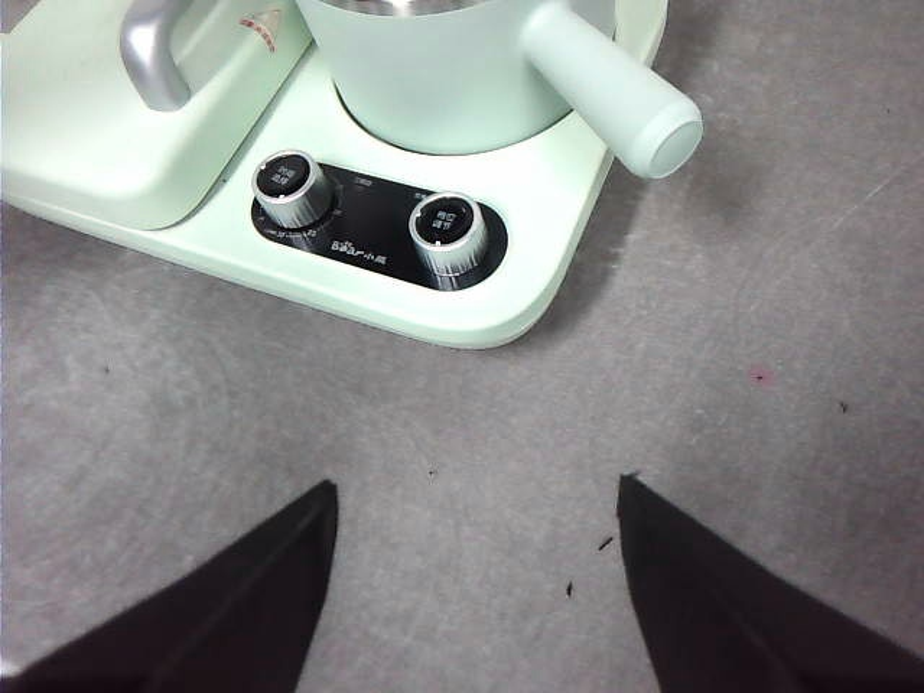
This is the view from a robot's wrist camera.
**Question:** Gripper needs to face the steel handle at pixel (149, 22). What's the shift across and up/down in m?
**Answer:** left: 0.150, up: 0.102

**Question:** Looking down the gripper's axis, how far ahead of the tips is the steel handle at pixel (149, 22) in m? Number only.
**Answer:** 0.232

